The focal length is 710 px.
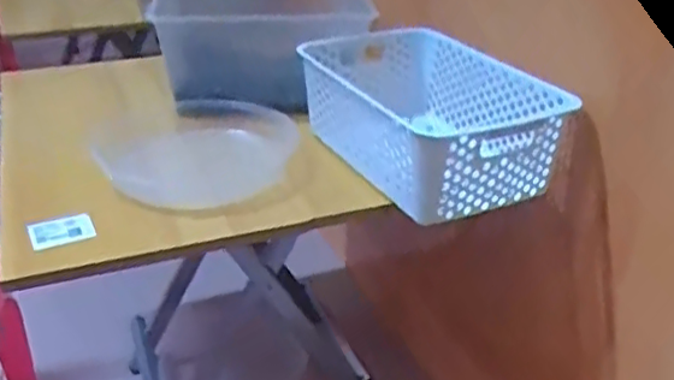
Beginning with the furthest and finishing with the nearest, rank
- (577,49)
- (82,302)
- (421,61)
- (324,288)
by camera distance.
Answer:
(324,288), (82,302), (421,61), (577,49)

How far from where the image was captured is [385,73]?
956mm

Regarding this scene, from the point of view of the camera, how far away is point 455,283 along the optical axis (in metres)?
1.110

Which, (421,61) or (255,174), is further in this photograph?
(255,174)

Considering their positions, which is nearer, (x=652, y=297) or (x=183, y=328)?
(x=652, y=297)

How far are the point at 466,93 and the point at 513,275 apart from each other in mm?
320

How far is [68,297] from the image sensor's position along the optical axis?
1.164 m

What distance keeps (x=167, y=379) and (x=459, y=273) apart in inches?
21.74

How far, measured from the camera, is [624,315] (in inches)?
30.56

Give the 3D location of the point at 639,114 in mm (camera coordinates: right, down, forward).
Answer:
(290, -72, 683)

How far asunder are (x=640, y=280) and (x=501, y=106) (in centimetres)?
25.1

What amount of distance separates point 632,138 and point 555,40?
4.84 inches

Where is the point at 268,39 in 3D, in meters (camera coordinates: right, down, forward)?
(-0.090, -0.200, 0.945)

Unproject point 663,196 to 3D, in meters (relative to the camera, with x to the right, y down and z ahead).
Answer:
(0.324, 0.007, 0.706)

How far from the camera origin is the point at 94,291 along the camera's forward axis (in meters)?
1.161

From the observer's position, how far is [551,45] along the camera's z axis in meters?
0.713

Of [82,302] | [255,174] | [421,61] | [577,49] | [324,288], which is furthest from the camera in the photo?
[324,288]

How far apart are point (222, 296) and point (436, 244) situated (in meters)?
0.357

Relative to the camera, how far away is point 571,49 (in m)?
0.700

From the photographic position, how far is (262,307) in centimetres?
105.5

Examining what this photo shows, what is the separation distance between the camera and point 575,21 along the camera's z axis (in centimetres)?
67.4

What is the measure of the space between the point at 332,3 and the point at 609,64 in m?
0.591

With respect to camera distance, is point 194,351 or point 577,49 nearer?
point 577,49
